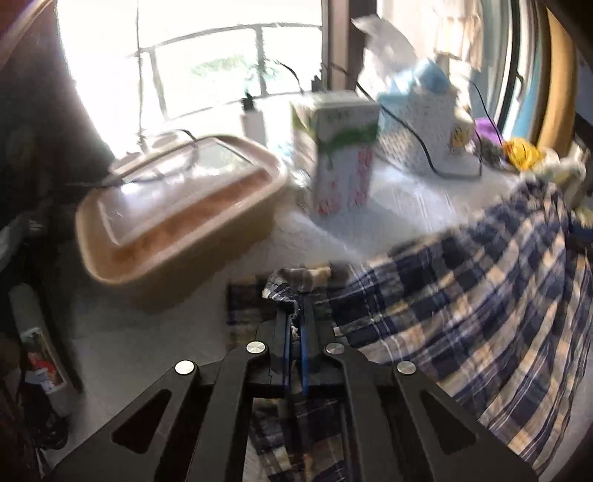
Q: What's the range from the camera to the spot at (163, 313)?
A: Roughly 0.143 meters
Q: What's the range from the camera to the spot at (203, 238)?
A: Roughly 0.123 meters
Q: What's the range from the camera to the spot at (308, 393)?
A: Roughly 0.061 meters
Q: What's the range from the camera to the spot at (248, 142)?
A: Roughly 0.184 meters
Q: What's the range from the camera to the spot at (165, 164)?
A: Roughly 0.156 meters
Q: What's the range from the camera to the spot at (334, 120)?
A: Roughly 0.141 meters
